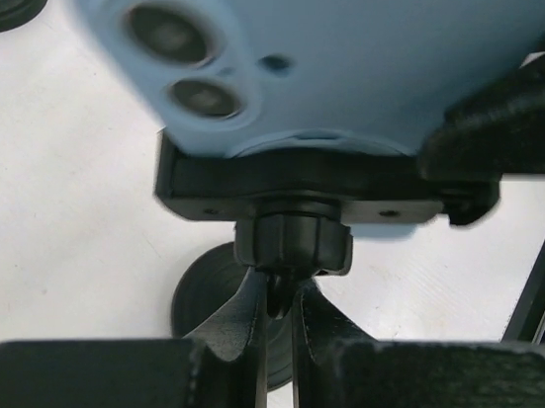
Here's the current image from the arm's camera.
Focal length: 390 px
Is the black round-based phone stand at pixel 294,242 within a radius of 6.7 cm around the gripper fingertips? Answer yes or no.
Yes
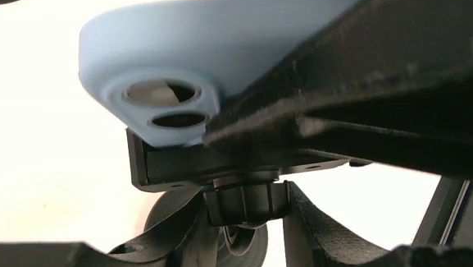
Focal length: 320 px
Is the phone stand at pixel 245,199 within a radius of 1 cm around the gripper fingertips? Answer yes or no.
No
